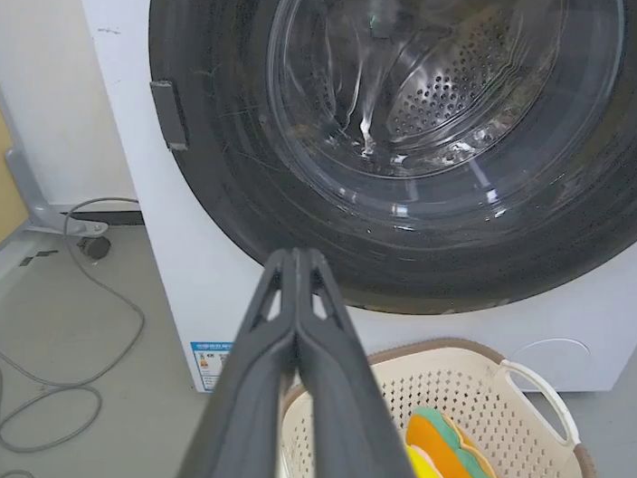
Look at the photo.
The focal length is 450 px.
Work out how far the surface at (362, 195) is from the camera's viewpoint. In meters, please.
Roughly 0.495 m from the viewpoint.
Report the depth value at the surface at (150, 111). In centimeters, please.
It's roughly 41.7 cm from the lens.
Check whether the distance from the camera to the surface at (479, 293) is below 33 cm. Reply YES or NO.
NO
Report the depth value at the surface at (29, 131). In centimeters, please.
Its depth is about 101.0 cm.
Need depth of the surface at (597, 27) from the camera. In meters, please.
0.382 m, roughly.
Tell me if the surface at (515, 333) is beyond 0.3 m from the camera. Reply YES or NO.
YES
